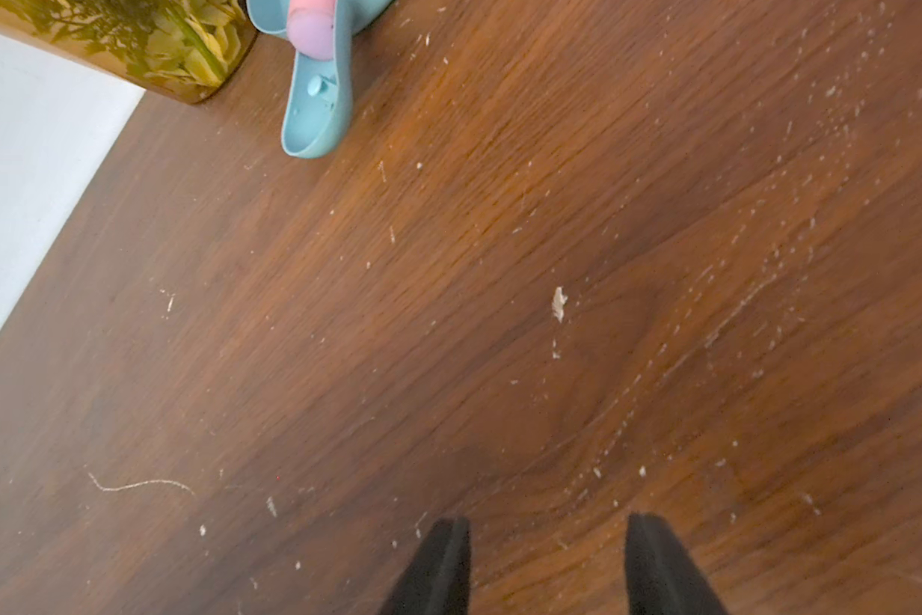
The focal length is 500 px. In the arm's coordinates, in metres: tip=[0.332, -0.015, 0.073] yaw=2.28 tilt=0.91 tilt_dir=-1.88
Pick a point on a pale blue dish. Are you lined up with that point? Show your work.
Pale blue dish: pixel (315, 126)
Going straight down, the gripper lands at: (645, 506)
Error right in the image ~ -0.134 m
Error up in the image ~ 0.139 m
Image right, in the arm's axes = (cos(yaw), sin(yaw)) = (cos(2.28), sin(2.28)) = (-0.651, 0.759)
Image up, in the arm's axes = (-sin(yaw), cos(yaw)) = (-0.759, -0.651)
Move = error right * image right + error up * image up = -0.134 * (-0.651, 0.759) + 0.139 * (-0.759, -0.651) = (-0.018, -0.192) m
New position = tip + move = (0.332, -0.015) + (-0.018, -0.192) = (0.314, -0.207) m
Distance to move = sqrt((-0.018)**2 + (-0.192)**2) = 0.193 m
Lined up (within 0.02 m)? 0.193 >= 0.02, so no
